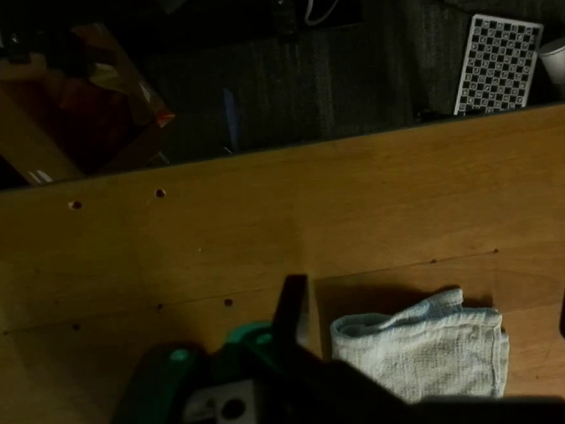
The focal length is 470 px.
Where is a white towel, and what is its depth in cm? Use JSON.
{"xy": [430, 351], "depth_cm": 52.1}
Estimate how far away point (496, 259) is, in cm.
50.7
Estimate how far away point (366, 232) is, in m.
0.484
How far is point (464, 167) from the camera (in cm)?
47.0
